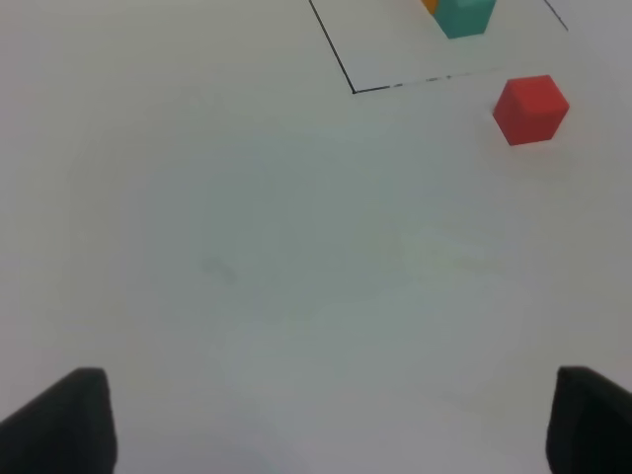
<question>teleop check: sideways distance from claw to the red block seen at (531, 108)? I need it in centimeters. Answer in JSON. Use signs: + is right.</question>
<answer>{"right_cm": 16.5}</answer>
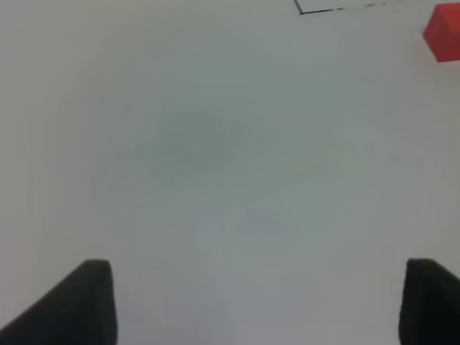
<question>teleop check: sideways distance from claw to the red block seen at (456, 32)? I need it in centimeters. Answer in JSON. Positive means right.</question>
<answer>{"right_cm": 18.4}</answer>
